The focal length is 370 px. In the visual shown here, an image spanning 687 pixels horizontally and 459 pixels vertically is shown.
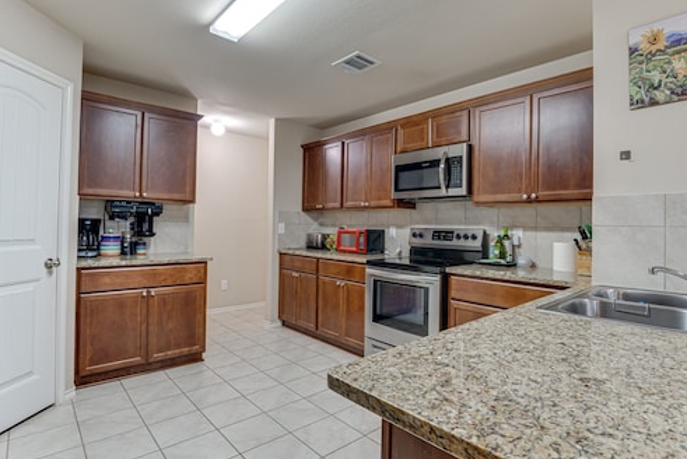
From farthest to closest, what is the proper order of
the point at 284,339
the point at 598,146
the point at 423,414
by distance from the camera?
the point at 284,339 > the point at 598,146 > the point at 423,414

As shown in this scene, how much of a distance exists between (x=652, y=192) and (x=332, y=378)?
188cm

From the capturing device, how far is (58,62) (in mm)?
2452

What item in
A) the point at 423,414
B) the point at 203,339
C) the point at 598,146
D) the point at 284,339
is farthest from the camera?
the point at 284,339

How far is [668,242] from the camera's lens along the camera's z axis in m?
1.70

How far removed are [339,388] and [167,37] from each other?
263 cm

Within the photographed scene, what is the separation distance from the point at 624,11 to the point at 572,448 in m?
2.23

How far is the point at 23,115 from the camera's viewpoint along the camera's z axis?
2229 millimetres

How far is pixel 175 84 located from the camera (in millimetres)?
3358

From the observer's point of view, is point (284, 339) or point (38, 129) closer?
point (38, 129)

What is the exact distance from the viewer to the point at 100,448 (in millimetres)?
2030

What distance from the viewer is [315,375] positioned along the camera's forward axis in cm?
297

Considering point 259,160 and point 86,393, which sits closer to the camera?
point 86,393

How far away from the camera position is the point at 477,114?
111 inches

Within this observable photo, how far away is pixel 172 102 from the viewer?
3.61m

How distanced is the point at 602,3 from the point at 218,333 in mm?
4191

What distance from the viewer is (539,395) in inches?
26.3

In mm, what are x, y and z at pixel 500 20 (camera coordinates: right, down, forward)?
(938, -1247, 2145)

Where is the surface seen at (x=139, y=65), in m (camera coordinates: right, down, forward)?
(-1.59, -1.29, 2.97)

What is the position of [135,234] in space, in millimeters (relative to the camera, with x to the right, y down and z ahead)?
(-1834, 39, 3405)

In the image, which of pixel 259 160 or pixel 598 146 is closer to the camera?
pixel 598 146

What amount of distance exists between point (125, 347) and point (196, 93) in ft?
7.49

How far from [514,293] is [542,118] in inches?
47.0
